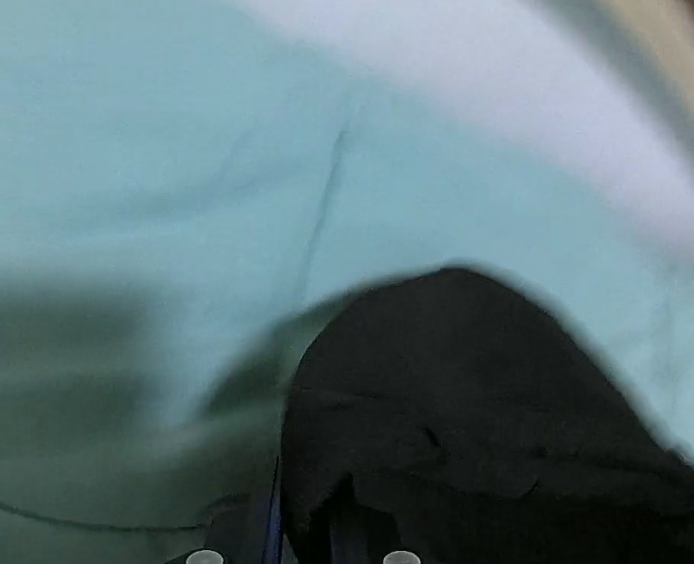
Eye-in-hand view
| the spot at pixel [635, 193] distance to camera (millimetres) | 486 |
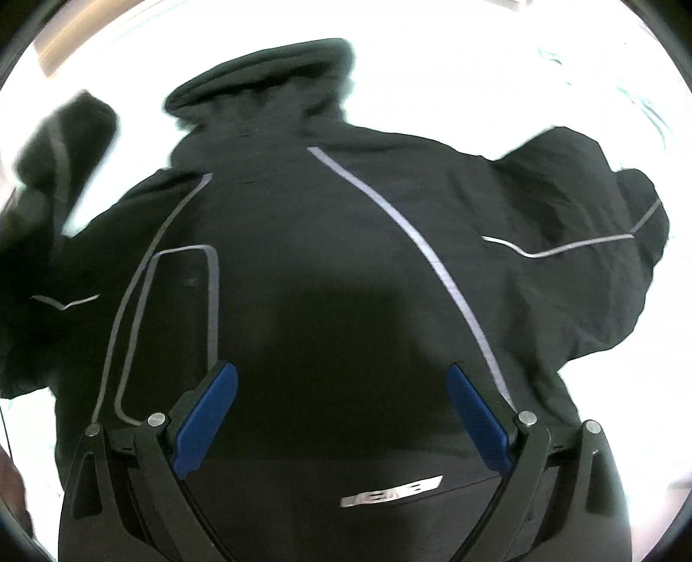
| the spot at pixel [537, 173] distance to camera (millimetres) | 180 |
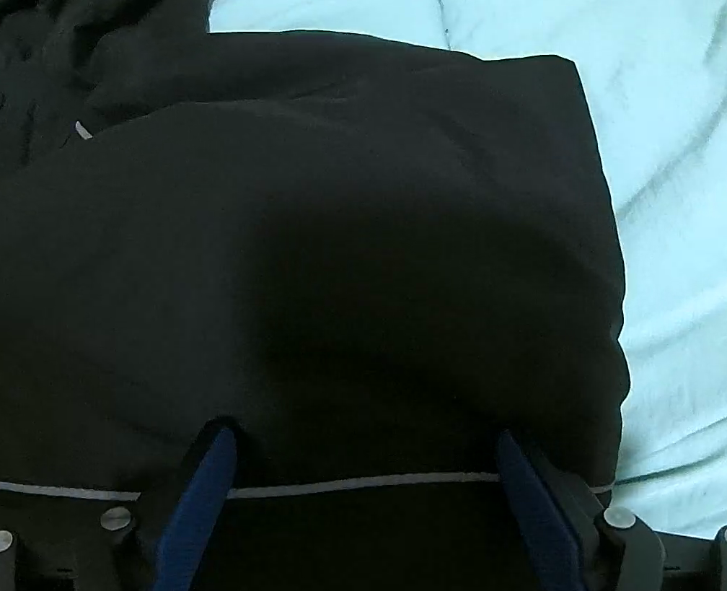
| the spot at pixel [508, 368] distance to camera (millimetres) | 112 |
